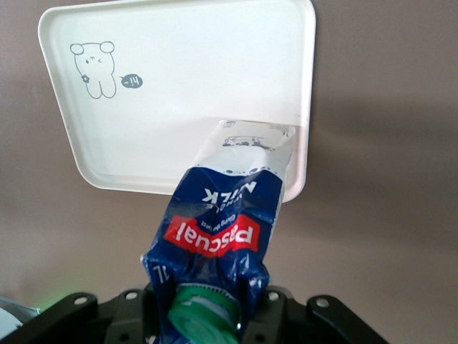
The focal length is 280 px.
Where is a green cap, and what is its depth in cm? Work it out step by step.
Position in the image: (204, 309)
Opposite edges: (167, 314), (239, 314)
Span in the image = 239 - 167 = 72 px
Real span ≈ 2.9 cm
Distance = focal length · real span / span in the image = 280 · 2.9 / 72 = 11.3 cm
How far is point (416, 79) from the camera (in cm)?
25.3
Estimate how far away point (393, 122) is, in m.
0.273
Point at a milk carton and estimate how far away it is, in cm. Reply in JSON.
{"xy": [225, 229], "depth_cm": 13.1}
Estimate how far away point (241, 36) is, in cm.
27.4
